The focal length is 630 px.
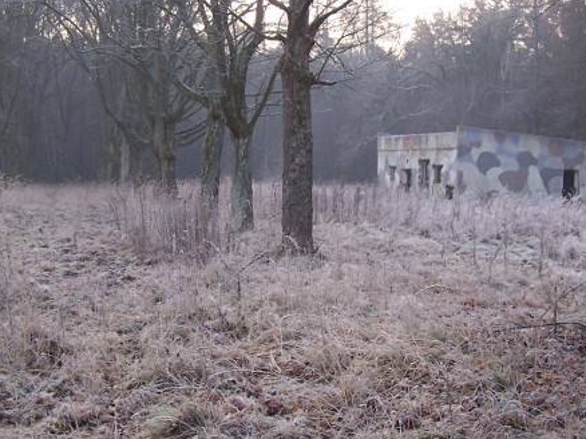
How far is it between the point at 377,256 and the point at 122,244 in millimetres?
3490

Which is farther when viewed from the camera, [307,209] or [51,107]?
[51,107]

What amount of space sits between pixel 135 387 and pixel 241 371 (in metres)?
0.67

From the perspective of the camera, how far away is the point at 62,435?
3.52 meters

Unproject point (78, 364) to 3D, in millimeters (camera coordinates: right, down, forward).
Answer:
(-1394, 943, 4192)

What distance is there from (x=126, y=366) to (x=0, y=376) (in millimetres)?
766

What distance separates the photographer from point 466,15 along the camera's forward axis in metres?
34.8

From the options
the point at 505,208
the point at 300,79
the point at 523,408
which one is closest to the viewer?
the point at 523,408

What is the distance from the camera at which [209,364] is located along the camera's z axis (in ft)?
13.9

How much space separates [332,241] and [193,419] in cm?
539

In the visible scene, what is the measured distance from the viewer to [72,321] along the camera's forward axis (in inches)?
200

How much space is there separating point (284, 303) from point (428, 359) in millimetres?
1587

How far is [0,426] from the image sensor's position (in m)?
3.63

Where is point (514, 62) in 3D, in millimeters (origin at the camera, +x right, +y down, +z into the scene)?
(12290, -8721, 34700)

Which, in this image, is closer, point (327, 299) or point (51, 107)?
point (327, 299)

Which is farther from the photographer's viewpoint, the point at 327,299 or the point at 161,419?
the point at 327,299

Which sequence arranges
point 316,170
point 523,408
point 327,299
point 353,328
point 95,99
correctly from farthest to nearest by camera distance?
1. point 316,170
2. point 95,99
3. point 327,299
4. point 353,328
5. point 523,408

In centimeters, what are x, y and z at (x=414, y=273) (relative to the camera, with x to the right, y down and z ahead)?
(127, 57, 664)

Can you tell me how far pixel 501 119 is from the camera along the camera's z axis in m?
32.9

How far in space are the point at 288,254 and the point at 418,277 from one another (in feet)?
4.83

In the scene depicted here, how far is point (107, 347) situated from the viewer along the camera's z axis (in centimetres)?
450

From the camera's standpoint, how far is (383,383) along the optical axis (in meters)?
3.93

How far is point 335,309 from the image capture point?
5216 mm
